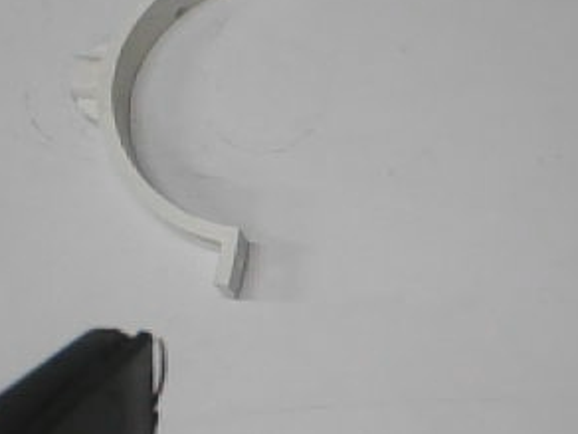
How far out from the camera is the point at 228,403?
344mm

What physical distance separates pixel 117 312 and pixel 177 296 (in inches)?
0.83

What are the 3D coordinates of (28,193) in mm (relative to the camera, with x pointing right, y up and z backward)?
(-95, 9, -377)

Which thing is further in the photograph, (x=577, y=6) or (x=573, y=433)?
(x=577, y=6)

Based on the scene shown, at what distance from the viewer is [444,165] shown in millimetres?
358

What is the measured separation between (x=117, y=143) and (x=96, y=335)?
25.4cm

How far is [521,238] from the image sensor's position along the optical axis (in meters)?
0.35

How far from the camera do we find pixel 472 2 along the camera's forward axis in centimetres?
37.5

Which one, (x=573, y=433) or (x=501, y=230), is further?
(x=501, y=230)

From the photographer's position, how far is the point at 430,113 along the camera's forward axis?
364 mm

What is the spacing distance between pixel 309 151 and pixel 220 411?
98 millimetres

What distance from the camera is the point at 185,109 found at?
379 millimetres

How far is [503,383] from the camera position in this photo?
0.33 metres

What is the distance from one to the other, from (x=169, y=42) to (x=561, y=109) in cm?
15.5

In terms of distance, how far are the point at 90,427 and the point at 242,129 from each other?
277 millimetres

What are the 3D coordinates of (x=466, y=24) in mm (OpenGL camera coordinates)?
(69, 75, -373)

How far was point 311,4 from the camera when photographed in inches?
15.14

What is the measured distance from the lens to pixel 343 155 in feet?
1.20

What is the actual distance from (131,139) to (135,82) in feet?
0.08

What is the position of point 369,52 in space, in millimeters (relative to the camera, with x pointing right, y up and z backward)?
(31, 64, -375)
